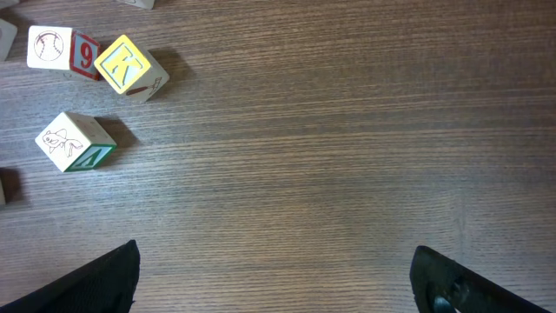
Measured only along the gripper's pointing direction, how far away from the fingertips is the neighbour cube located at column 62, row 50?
It's 0.130 m.

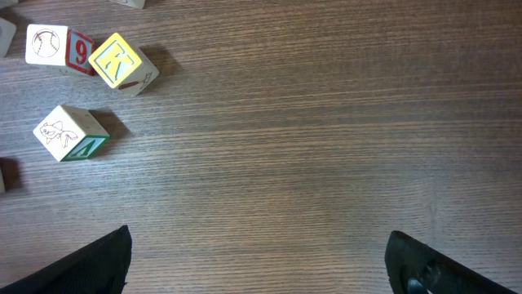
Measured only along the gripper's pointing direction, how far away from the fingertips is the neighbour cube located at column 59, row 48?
It's 0.129 m.

